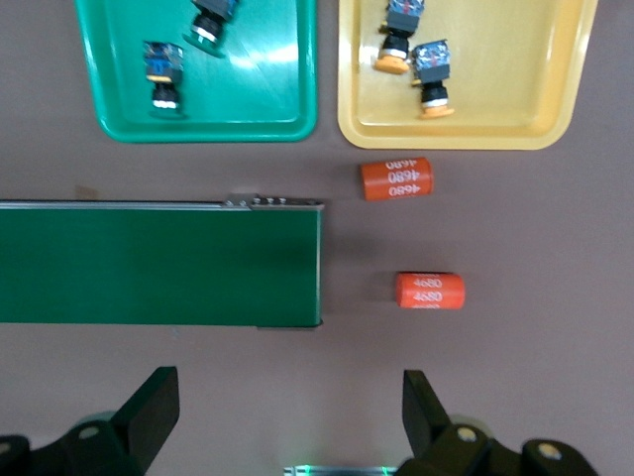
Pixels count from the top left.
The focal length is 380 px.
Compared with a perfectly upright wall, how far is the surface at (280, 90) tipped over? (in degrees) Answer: 90°.
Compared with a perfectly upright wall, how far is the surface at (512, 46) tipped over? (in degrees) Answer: 89°.
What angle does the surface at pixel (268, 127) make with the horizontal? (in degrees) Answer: 57°.
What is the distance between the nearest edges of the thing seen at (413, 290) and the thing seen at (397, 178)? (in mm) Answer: 107 millimeters.
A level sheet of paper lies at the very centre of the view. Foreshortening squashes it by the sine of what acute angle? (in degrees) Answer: 70°.
